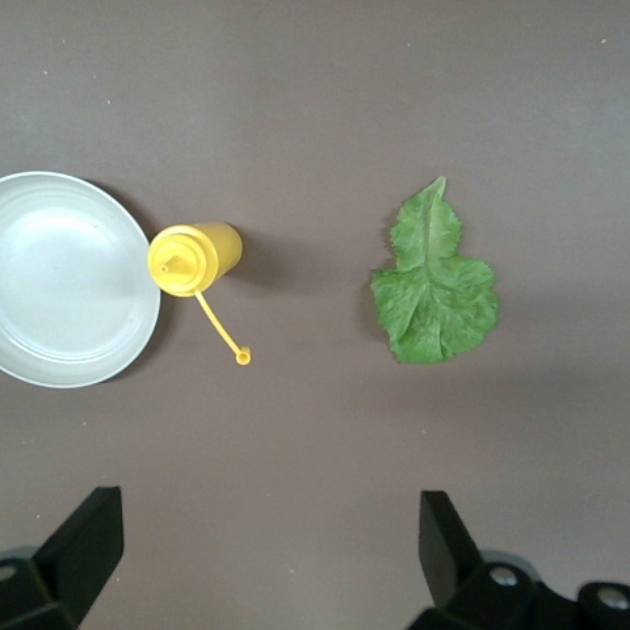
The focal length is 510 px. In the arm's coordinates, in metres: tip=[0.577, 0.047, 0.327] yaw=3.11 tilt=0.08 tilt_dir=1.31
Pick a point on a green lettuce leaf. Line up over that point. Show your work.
Green lettuce leaf: pixel (435, 301)
Spot straight below the gripper: (300, 314)
Gap right in the image ≈ 0.125 m
Gap up in the image ≈ 0.014 m
Image right, in the arm's axes = (cos(yaw), sin(yaw)) = (cos(3.11), sin(3.11)) = (-1.000, 0.032)
Image up, in the arm's axes = (-sin(yaw), cos(yaw)) = (-0.032, -1.000)
Move = gap right × image right + gap up × image up = 0.125 × (-1.000, 0.032) + 0.014 × (-0.032, -1.000) = (-0.125, -0.010) m
New position = tip + move = (0.577, 0.047) + (-0.125, -0.010) = (0.452, 0.037) m
Distance to move = √((-0.125)² + (-0.010)²) = 0.125 m
Lined up before the move (within 0.02 m)? 0.125 ≥ 0.02, so no
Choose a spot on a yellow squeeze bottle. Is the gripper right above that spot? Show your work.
Yellow squeeze bottle: pixel (190, 256)
Spot straight below the gripper: (300, 314)
Gap right in the image ≈ -0.065 m
Gap up in the image ≈ 0.067 m
Image right, in the arm's axes = (cos(yaw), sin(yaw)) = (cos(3.11), sin(3.11)) = (-1.000, 0.032)
Image up, in the arm's axes = (-sin(yaw), cos(yaw)) = (-0.032, -1.000)
Move = gap right × image right + gap up × image up = -0.065 × (-1.000, 0.032) + 0.067 × (-0.032, -1.000) = (0.063, -0.069) m
New position = tip + move = (0.577, 0.047) + (0.063, -0.069) = (0.640, -0.022) m
Distance to move = √(0.063² + (-0.069)²) = 0.093 m
Lined up (within 0.02 m)? 0.093 ≥ 0.02, so no
